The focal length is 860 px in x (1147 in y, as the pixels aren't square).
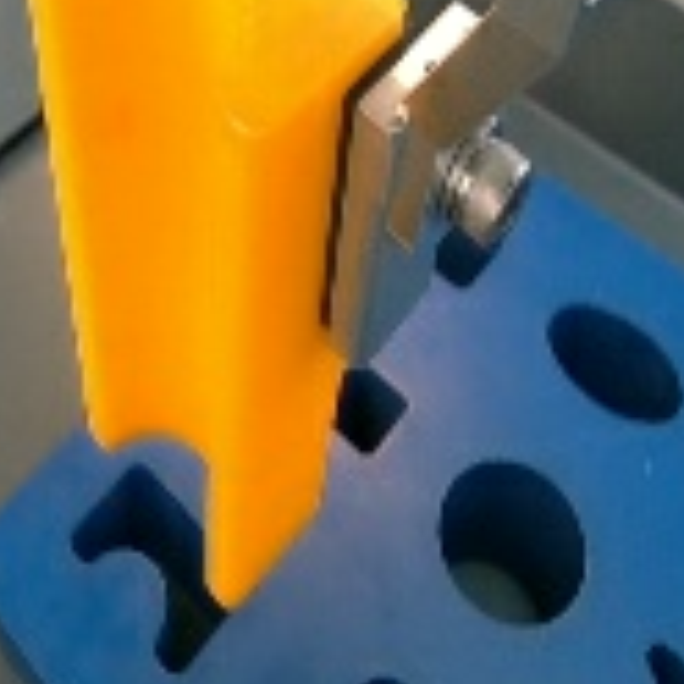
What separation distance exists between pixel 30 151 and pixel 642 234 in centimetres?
28.6

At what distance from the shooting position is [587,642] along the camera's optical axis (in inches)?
10.00

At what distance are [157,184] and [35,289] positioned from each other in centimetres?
24.7

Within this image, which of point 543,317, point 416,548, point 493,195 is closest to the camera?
point 493,195

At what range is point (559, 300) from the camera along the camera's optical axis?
1.034ft

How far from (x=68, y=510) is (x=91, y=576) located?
0.064 ft

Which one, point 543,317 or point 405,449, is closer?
point 405,449

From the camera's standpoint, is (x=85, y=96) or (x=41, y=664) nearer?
(x=85, y=96)

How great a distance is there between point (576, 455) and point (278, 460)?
0.154 metres

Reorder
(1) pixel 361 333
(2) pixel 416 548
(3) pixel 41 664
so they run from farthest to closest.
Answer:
(2) pixel 416 548 → (3) pixel 41 664 → (1) pixel 361 333

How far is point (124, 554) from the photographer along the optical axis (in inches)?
10.07

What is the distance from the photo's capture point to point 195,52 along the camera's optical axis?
0.128 meters

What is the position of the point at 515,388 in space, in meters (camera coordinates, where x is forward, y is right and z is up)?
(0.295, 0.056, -0.012)

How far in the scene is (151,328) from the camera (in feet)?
0.541

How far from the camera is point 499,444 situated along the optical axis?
0.284 meters

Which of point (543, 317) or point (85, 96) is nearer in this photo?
point (85, 96)

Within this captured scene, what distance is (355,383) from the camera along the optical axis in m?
0.301

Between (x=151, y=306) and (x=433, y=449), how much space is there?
140 millimetres

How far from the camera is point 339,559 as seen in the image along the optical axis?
261 mm

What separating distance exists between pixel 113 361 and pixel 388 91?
8.2 centimetres

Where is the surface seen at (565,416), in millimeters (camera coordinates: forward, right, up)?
(291, 71, -18)

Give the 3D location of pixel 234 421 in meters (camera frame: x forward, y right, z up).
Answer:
(0.140, -0.018, -0.010)

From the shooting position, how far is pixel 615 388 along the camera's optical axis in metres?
0.330
